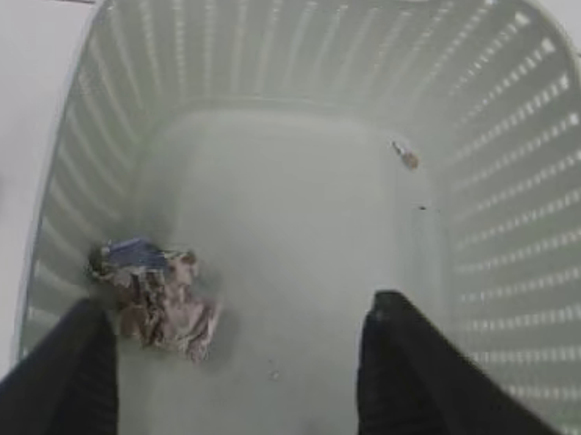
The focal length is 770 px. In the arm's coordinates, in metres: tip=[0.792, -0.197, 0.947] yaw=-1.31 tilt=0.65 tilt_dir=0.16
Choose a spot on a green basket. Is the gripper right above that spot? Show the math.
Green basket: pixel (520, 263)
Going straight down, the gripper lands at: (197, 320)
Error right in the picture ≈ 0.106 m
Error up in the picture ≈ 0.017 m
Picture right, in the arm's axes = (cos(yaw), sin(yaw)) = (cos(-1.31), sin(-1.31)) = (0.258, -0.966)
Picture up, in the arm's axes = (-sin(yaw), cos(yaw)) = (0.966, 0.258)
Move = error right · picture right + error up · picture up = 0.106 · (0.258, -0.966) + 0.017 · (0.966, 0.258) = (0.044, -0.098) m
Target = tip + move = (0.792, -0.197) + (0.044, -0.098) = (0.836, -0.295) m
Distance to move = √(0.044² + (-0.098)²) = 0.107 m
Lined up (within 0.02 m)? 0.107 ≥ 0.02, so no
